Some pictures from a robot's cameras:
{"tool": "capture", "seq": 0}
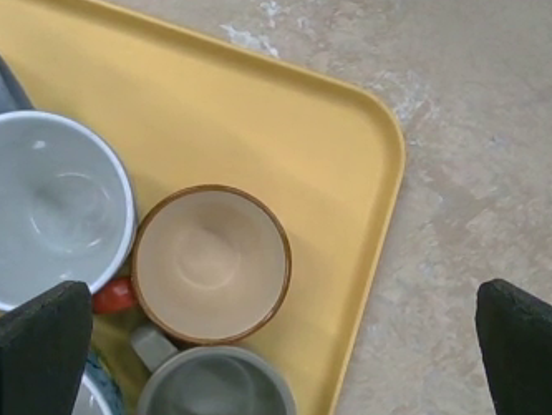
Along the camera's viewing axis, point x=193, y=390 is 30.7 centimetres out.
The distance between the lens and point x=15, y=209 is 25.6 centimetres.
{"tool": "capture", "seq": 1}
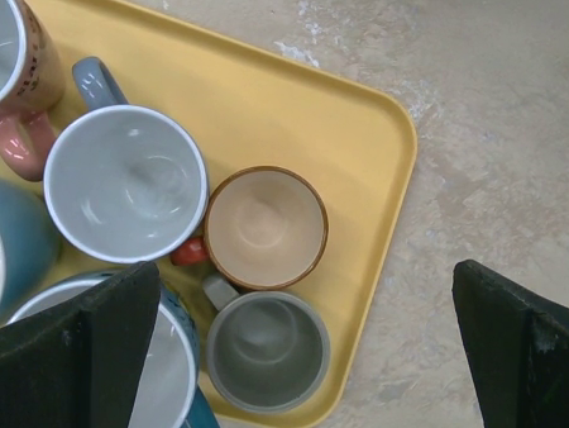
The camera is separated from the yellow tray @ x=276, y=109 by 30.9 centimetres.
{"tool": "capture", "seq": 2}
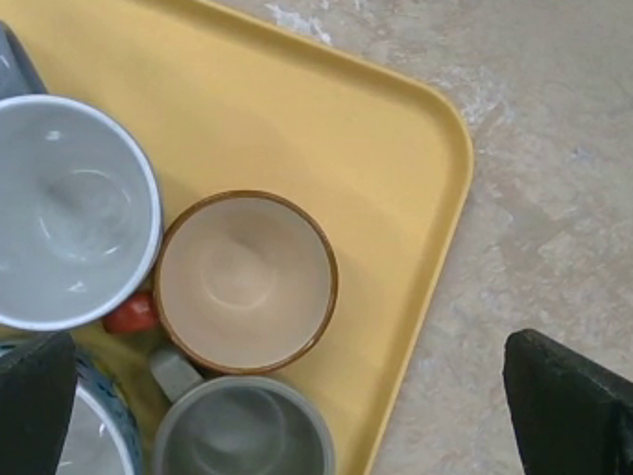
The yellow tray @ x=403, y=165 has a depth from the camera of 31.5 centimetres.
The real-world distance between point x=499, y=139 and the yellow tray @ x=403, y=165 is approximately 4.6 centimetres.
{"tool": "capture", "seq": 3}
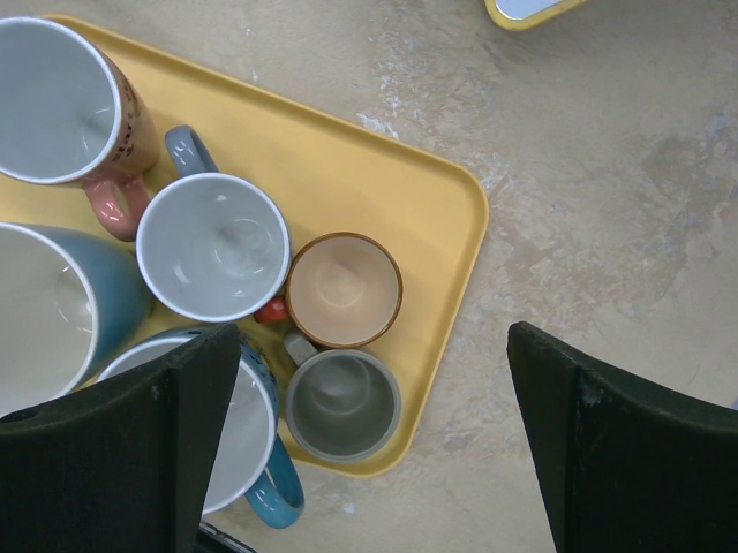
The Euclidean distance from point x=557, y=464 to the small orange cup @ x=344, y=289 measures 20.3 centimetres.
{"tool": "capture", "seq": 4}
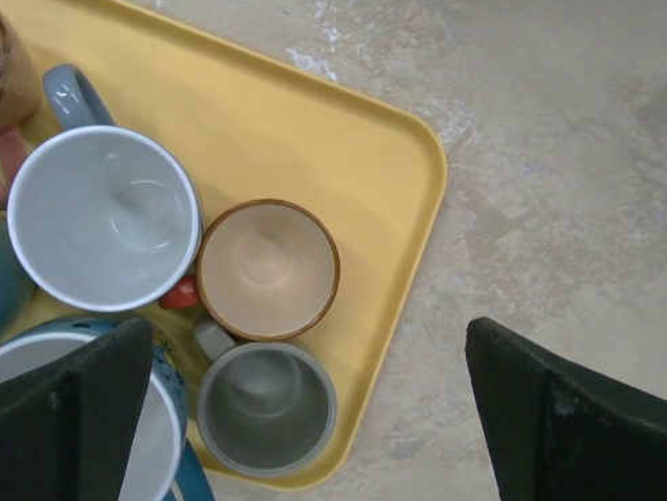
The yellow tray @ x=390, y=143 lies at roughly 29.6 centimetres from the camera.
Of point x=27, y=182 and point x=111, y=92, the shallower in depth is point x=27, y=182.
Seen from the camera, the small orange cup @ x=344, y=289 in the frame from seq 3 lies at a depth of 29.8 centimetres.
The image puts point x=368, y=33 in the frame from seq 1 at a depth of 31.5 centimetres.
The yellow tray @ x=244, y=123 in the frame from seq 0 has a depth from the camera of 31.9 centimetres.
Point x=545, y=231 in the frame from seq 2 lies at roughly 33.1 centimetres from the camera.
